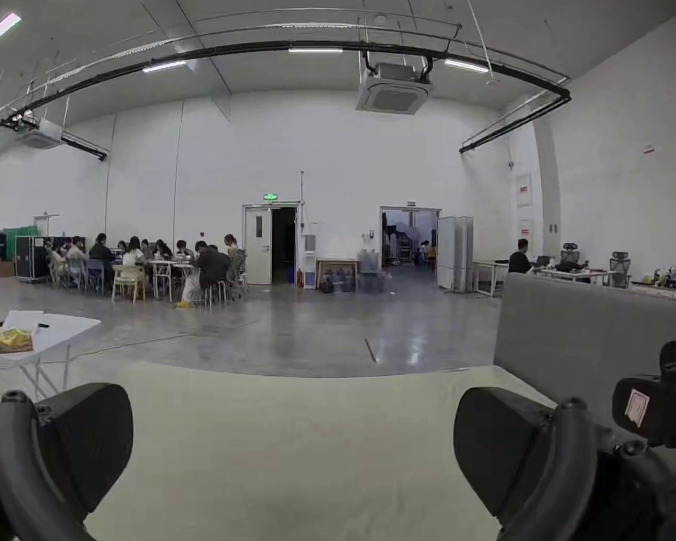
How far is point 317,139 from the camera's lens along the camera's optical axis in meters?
7.01

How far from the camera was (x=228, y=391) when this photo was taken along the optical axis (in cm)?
111.7

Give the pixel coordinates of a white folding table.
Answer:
(34, 330)

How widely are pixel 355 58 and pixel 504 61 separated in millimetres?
3455

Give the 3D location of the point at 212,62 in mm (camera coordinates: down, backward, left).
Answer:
(-4772, -4965, 2746)

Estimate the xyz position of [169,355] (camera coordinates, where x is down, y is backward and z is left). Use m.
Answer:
(0.889, -2.466, 1.659)

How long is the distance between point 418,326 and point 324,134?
5508 mm

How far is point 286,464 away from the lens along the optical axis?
28.60 inches

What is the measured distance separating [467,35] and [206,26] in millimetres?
4973

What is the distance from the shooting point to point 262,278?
7240 millimetres

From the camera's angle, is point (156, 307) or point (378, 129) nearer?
point (156, 307)

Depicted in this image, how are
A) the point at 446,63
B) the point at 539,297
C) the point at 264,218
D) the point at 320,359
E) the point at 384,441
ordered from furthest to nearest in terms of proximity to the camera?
the point at 264,218 → the point at 446,63 → the point at 320,359 → the point at 539,297 → the point at 384,441

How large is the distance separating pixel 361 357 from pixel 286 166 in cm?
567.1

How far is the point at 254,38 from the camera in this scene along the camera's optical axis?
427.8 centimetres

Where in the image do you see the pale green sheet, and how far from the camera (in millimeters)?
[286, 427], 917 millimeters

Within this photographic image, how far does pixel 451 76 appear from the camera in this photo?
19.127 feet

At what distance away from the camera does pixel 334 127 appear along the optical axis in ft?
23.04

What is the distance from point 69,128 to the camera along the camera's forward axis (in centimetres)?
588.2
